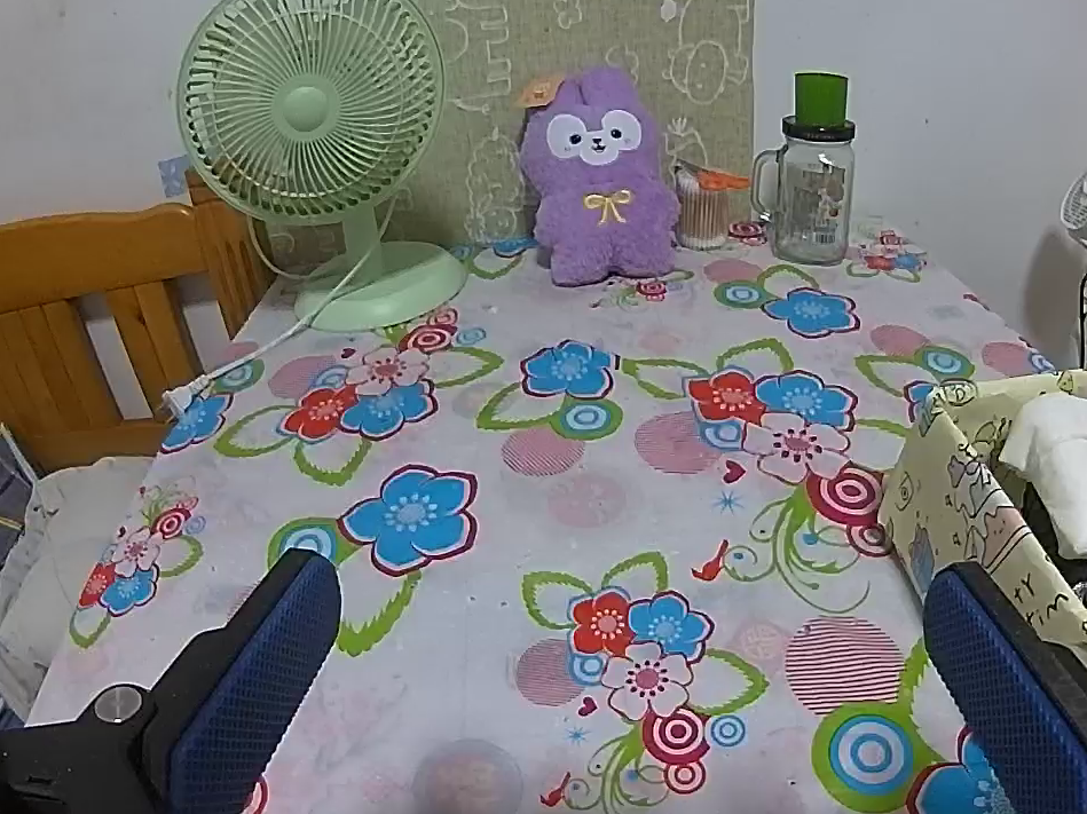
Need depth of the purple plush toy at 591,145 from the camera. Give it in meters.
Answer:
Depth: 0.649 m.
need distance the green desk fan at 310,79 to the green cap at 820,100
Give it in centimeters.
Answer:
It comes to 44.9 cm.
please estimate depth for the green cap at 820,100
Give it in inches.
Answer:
Roughly 24.4 in from the viewpoint.
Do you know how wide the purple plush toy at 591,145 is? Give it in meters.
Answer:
That'd be about 0.116 m.
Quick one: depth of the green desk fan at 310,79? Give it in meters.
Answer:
Maybe 0.455 m.
